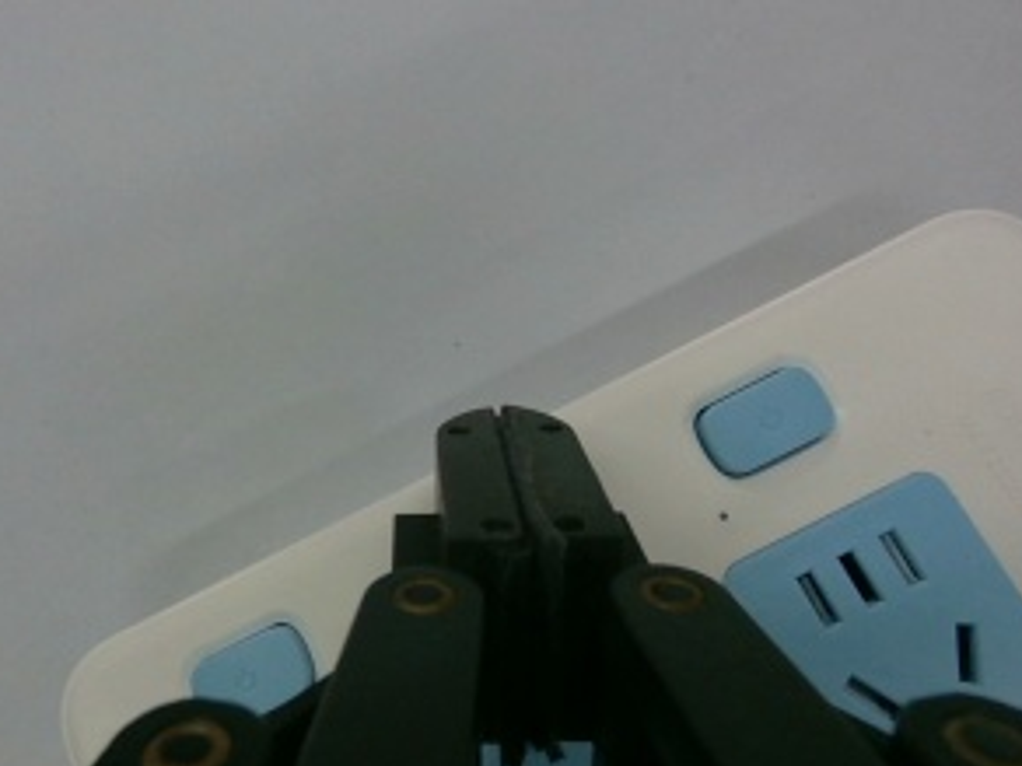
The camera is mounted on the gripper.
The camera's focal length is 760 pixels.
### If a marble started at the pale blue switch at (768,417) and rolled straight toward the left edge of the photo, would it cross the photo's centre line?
Yes

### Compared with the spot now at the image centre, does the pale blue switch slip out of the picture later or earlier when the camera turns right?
Later

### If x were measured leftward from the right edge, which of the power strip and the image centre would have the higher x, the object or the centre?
The centre

